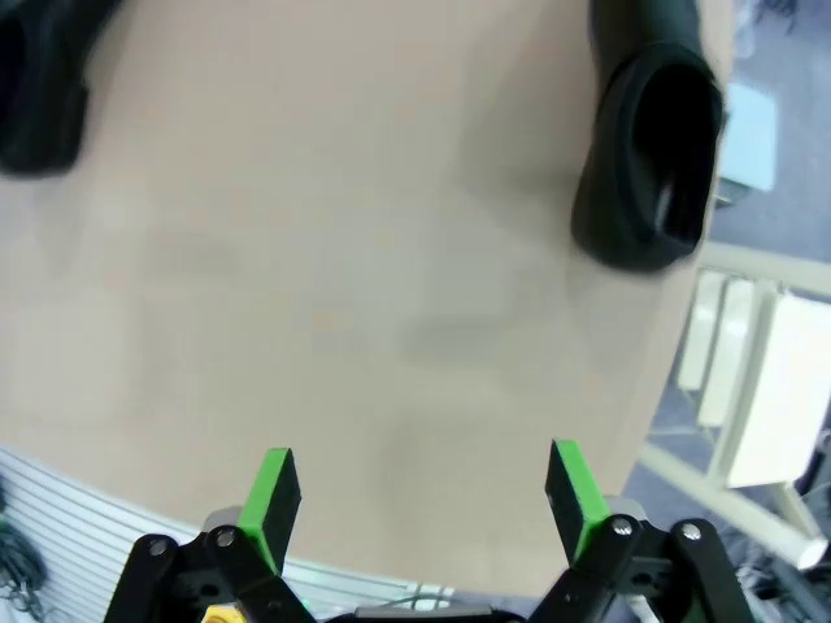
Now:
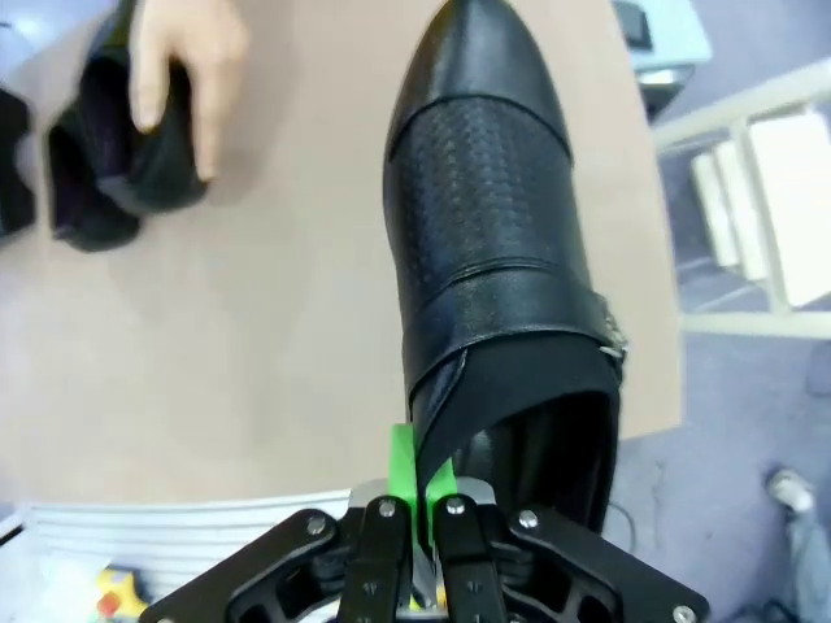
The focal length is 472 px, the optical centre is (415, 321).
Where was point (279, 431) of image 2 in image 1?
[158, 457]
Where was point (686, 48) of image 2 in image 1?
[750, 170]
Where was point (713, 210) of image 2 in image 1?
[696, 326]
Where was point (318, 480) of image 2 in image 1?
[186, 516]
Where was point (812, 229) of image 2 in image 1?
[787, 414]
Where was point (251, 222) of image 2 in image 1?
[190, 225]
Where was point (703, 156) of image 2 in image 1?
[711, 271]
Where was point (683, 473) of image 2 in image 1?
hidden
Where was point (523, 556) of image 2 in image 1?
on the gripper
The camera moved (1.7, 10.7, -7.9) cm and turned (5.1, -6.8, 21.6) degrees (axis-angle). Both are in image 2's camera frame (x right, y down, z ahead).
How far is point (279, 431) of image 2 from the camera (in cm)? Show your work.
Same point in image 1: (158, 457)
Lens distortion: too large to triangulate
Estimated depth ~ 43.8 cm
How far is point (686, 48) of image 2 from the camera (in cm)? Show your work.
Same point in image 1: (750, 170)
Lens distortion: too large to triangulate
Estimated depth ~ 73.5 cm
